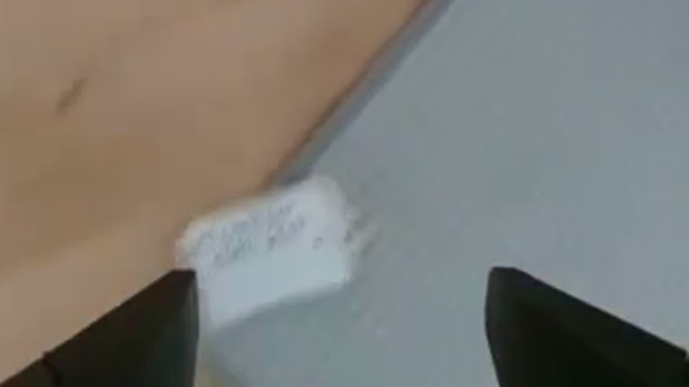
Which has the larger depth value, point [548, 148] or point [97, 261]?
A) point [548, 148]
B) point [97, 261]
A
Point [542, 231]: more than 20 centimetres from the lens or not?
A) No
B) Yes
B
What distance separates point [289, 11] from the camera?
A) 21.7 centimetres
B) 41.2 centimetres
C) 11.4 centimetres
A
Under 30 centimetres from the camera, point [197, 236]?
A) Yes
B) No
A
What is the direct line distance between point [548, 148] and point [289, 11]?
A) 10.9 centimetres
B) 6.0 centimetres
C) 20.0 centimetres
A
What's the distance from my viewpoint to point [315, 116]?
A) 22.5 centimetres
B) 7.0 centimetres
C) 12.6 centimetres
A
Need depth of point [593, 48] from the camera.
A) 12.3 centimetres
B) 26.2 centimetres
B
